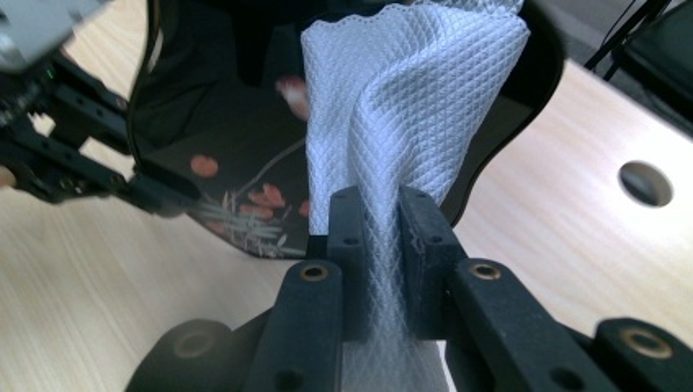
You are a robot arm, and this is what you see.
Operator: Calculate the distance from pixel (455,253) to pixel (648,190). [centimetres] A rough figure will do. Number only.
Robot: 38
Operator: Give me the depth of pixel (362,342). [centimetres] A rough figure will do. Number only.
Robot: 8
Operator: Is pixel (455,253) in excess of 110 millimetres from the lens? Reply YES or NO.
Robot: NO
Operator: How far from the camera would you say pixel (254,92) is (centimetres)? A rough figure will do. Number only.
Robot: 15
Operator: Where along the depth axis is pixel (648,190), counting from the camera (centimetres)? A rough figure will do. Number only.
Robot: 34
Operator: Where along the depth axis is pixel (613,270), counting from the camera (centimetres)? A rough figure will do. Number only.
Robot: 30
